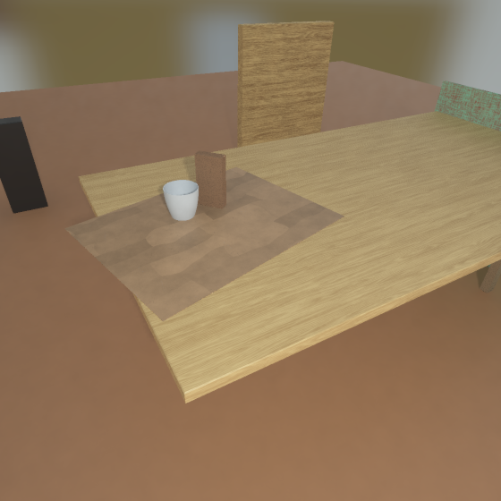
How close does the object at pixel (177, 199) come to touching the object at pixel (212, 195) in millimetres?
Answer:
24mm.
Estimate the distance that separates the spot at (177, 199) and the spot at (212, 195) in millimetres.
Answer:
127mm.
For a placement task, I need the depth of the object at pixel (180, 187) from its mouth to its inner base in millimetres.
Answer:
80mm.
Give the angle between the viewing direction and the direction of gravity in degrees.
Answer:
55 deg.
